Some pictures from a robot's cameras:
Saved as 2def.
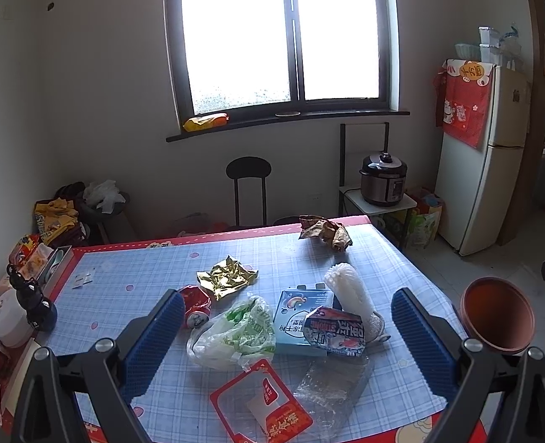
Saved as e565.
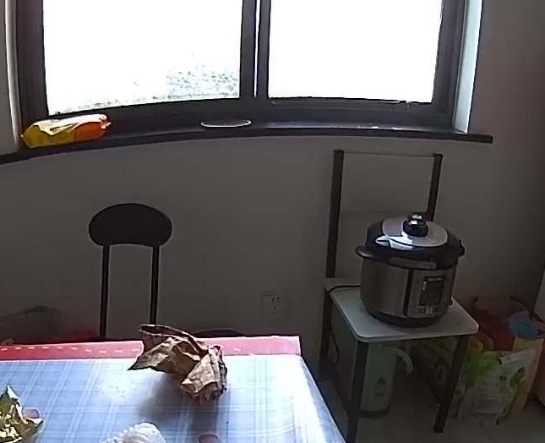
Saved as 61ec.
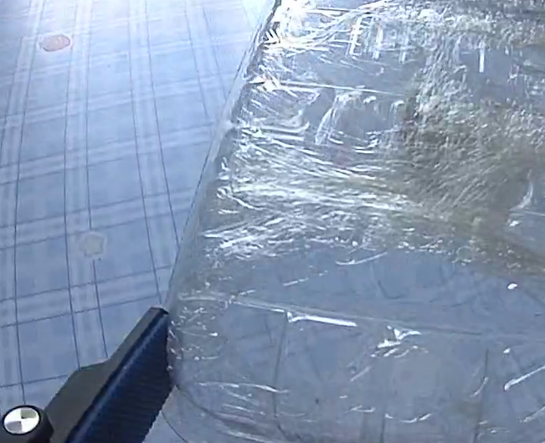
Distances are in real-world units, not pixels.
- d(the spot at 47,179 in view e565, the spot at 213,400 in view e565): 107.0 centimeters.
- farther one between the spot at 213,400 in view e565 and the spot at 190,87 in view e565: The spot at 190,87 in view e565.
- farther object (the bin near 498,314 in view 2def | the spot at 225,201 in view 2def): The spot at 225,201 in view 2def.
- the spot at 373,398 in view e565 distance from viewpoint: 165.7 centimeters.
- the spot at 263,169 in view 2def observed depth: 136.1 centimeters.
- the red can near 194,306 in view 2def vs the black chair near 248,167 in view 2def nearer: The red can.
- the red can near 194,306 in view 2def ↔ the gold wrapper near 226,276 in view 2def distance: 12.4 centimeters.
